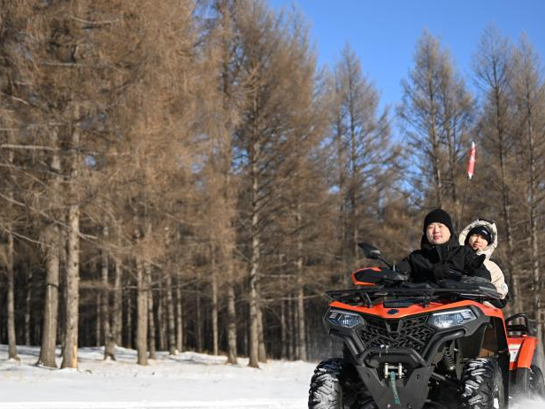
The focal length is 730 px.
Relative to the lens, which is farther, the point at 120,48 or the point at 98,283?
the point at 98,283

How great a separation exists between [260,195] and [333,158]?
4077 mm

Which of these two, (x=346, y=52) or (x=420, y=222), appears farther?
(x=346, y=52)

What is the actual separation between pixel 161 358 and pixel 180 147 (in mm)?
14121

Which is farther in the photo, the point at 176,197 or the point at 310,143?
the point at 310,143

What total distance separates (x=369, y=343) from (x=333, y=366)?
18.4 inches

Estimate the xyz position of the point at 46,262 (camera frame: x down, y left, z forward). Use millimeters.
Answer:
(1648, 6423, 20865)

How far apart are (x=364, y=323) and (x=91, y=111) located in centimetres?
1174

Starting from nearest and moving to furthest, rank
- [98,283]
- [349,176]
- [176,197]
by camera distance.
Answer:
[176,197] < [98,283] < [349,176]

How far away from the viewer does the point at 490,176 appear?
87.8 feet

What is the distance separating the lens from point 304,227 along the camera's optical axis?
90.9 ft

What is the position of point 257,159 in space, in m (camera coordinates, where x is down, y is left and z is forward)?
(-1.61, 0.55, 26.30)

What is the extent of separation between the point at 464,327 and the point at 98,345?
38277 millimetres

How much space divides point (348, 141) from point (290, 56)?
6234 mm

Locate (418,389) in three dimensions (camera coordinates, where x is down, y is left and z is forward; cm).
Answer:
(133, -105, 522)

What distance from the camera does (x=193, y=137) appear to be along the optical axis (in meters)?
20.9

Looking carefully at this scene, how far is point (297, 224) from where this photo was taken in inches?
1136

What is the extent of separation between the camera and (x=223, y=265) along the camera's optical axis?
23964 mm

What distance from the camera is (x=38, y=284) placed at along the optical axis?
45.0 meters

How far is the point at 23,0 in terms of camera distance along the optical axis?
14.6 m

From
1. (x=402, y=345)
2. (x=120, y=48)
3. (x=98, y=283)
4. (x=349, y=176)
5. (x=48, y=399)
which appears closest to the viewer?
(x=402, y=345)

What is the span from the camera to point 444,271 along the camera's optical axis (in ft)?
20.6

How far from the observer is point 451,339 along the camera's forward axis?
17.3ft
